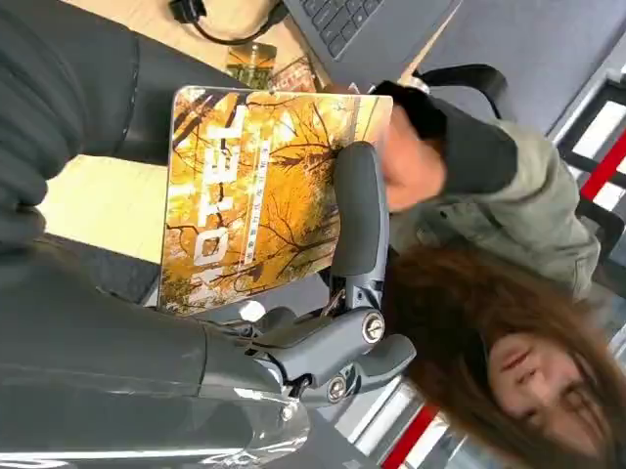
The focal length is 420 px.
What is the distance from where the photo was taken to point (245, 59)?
1.358ft

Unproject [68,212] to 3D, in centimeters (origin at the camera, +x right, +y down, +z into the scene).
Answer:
(-21.4, -1.9, 38.4)

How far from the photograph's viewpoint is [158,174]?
421 mm

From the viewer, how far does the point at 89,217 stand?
0.40 meters

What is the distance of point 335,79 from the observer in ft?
1.59

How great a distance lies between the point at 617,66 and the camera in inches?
114.56

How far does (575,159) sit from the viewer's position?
3.08 m

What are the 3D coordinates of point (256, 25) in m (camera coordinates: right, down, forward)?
(-0.053, -0.198, 0.404)

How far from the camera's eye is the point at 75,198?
38.2 centimetres

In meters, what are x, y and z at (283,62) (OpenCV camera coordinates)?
(-0.031, -0.180, 0.444)

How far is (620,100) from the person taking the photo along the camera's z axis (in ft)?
9.59

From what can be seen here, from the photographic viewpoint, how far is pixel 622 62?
2892mm
